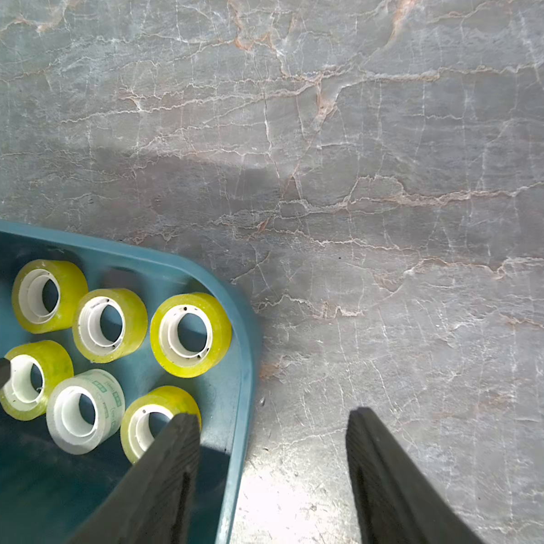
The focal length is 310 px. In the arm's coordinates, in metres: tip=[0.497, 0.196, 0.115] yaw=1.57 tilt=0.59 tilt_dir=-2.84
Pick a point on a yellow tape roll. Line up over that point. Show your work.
Yellow tape roll: pixel (25, 402)
Where the gripper would land: (304, 367)
Gap right in the picture: about -0.190 m
Gap up in the picture: about -0.028 m
Picture right, in the arm's axes = (cos(yaw), sin(yaw)) = (cos(1.57), sin(1.57)) = (0.001, 1.000)
Picture up, in the arm's axes = (-sin(yaw), cos(yaw)) = (-1.000, 0.001)
Move = gap right * picture right + gap up * picture up = -0.190 * (0.001, 1.000) + (-0.028) * (-1.000, 0.001) = (0.028, -0.190) m
Target = tip + move = (0.497, 0.196) + (0.028, -0.190) = (0.525, 0.006) m
Length of the move = sqrt(0.028^2 + (-0.190)^2) = 0.192 m
Lined up already (within 0.02 m)? 0.192 >= 0.02, so no
